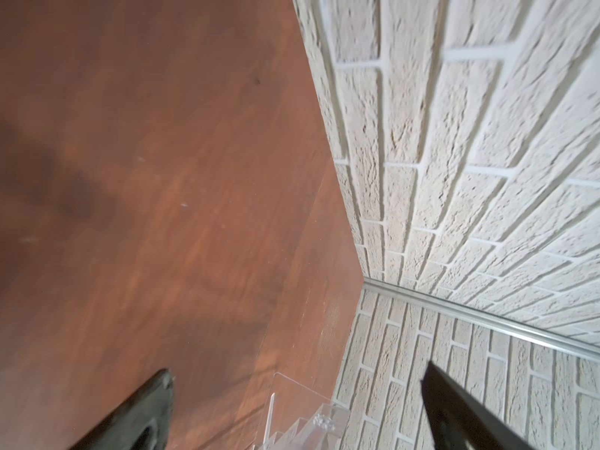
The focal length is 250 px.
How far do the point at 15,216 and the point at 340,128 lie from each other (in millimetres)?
297

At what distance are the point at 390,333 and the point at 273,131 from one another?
2.528ft

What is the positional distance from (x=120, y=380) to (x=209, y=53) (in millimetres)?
175

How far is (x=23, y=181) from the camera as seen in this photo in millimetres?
88

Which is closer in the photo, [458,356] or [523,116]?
[523,116]

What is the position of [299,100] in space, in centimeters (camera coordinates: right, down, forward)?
(-0.1, -11.2, 24.6)

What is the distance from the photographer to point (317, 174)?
320mm

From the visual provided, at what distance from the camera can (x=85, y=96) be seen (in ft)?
0.328

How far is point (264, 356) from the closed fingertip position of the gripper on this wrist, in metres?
0.206

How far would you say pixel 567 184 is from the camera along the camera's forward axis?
0.897ft

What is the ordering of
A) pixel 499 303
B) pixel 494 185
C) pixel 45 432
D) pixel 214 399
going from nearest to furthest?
pixel 45 432
pixel 214 399
pixel 494 185
pixel 499 303

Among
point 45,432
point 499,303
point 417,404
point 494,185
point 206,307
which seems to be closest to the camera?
point 45,432

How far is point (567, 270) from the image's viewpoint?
0.406m

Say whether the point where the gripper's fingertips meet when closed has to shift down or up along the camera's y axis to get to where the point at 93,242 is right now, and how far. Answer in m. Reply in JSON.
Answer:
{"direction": "up", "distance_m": 0.046}

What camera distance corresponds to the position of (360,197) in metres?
0.441

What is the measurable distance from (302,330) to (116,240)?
307 millimetres

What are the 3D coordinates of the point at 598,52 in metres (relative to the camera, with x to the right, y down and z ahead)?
(0.204, -0.111, 0.176)

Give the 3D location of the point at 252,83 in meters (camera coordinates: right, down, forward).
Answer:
(-0.034, -0.095, 0.184)

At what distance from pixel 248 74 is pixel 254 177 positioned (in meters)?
0.068

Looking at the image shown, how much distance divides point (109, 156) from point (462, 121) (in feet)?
0.963

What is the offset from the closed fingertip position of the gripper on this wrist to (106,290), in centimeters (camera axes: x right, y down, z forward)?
(-9.2, -2.4, 2.4)

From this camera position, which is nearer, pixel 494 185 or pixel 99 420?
pixel 99 420

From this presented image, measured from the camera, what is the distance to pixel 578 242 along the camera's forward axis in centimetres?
34.1

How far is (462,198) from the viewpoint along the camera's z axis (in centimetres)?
35.3

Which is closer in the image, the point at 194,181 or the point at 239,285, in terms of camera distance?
the point at 194,181

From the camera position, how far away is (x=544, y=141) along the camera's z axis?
24.2cm

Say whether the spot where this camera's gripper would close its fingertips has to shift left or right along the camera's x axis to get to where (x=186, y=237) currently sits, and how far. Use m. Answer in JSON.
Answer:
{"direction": "left", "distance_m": 0.070}
